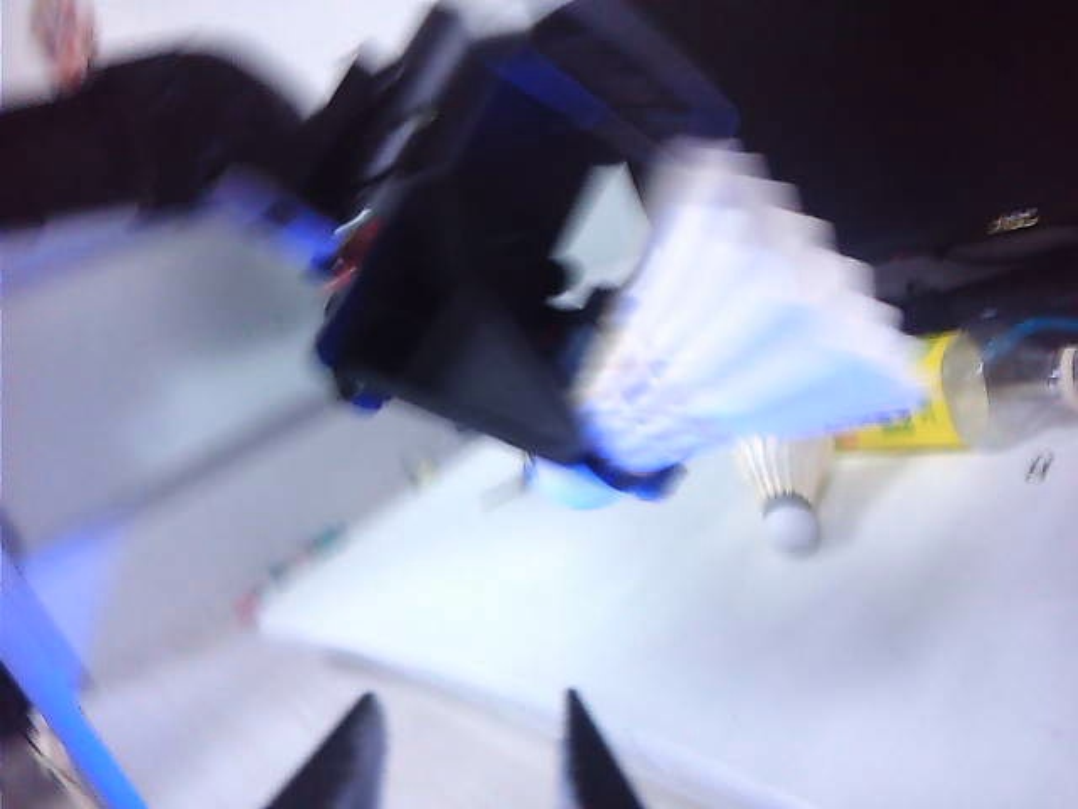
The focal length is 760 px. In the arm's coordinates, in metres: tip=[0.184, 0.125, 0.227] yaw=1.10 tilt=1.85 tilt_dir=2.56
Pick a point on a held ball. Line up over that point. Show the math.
Held ball: pixel (741, 371)
Where the gripper would land: below the image
Offset right in the image ≈ 0.052 m
Offset up in the image ≈ 0.058 m
Image right, in the arm's axes = (cos(yaw), sin(yaw)) = (cos(1.10), sin(1.10)) = (0.454, 0.891)
Image up, in the arm's axes = (-sin(yaw), cos(yaw)) = (-0.891, 0.454)
Move = offset right × image right + offset up × image up = 0.052 × (0.454, 0.891) + 0.058 × (-0.891, 0.454) = (-0.028, 0.073) m
Goal = tip + move = (0.184, 0.125) + (-0.028, 0.073) = (0.156, 0.198) m
Length of the move = √((-0.028)² + 0.073²) = 0.078 m
Lined up already (within 0.02 m)? 0.078 ≥ 0.02, so no
